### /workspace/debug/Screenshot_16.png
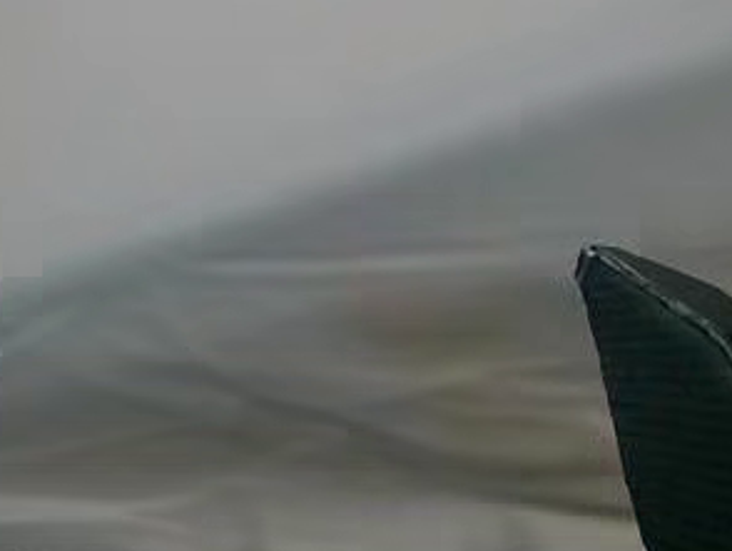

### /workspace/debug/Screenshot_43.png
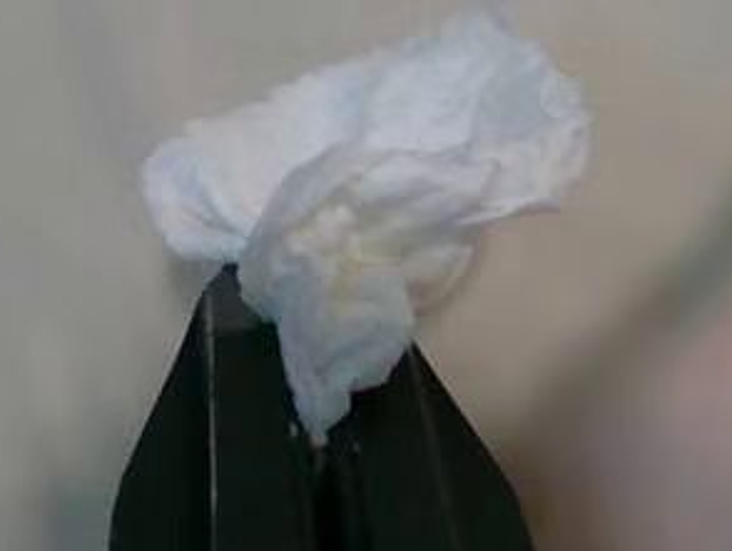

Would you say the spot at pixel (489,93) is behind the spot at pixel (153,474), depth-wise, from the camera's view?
yes
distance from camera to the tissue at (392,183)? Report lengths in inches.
As far as I can tell, the tissue at (392,183) is 3.5in from the camera.
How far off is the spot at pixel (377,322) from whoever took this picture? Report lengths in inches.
From where the picture was taken, the spot at pixel (377,322) is about 3.2in away.
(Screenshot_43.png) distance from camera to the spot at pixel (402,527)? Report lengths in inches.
The image puts the spot at pixel (402,527) at a depth of 2.8in.
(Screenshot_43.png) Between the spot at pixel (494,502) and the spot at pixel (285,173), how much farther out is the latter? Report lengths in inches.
The range offset of the spot at pixel (285,173) beyond the spot at pixel (494,502) is 0.8in.
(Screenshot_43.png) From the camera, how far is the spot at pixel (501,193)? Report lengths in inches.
The distance between the lens and the spot at pixel (501,193) is 3.7in.
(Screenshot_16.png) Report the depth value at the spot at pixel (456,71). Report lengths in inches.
The estimated depth of the spot at pixel (456,71) from the camera is 7.9in.
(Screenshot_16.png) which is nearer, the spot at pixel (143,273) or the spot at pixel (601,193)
Of the spot at pixel (143,273) and the spot at pixel (601,193), the one in front from the camera's view is the spot at pixel (601,193).
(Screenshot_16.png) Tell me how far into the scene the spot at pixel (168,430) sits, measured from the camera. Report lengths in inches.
In camera coordinates, the spot at pixel (168,430) has a depth of 10.7in.
